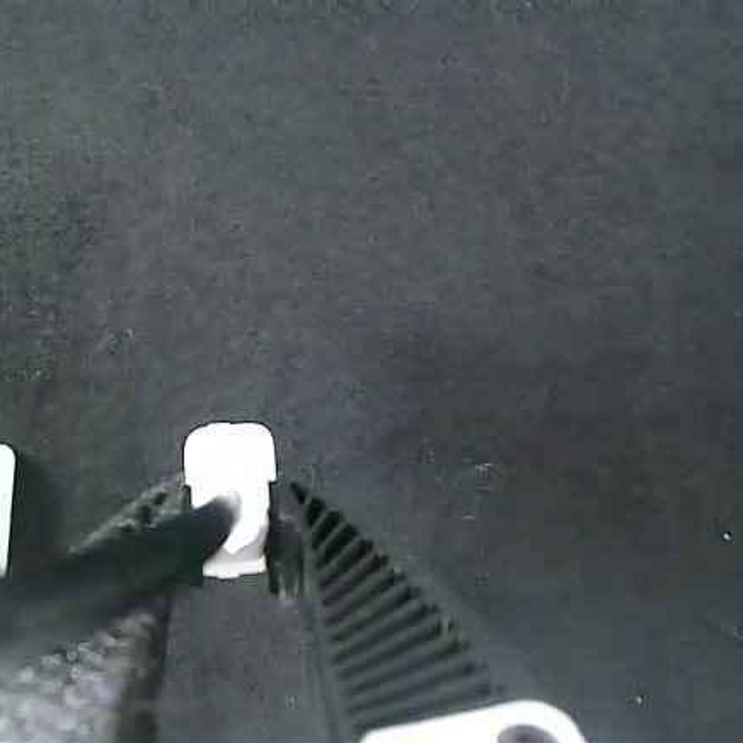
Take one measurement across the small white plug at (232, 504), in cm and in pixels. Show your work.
Actual span ≈ 2.5 cm
Edges: (226, 421), (238, 575)
Span in the image = √((238 - 226)² + (575 - 421)²) = 154 px
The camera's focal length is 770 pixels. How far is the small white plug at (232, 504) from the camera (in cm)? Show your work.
Distance from the camera = focal length · actual span / span in the image = 770 · 2.5 / 154 = 12.5 cm
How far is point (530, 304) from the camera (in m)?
0.186
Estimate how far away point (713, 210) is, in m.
0.184
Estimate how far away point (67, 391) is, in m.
0.198
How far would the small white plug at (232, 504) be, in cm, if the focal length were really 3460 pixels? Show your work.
Distance from the camera = focal length · actual span / span in the image = 3460 · 2.5 / 154 = 56.2 cm
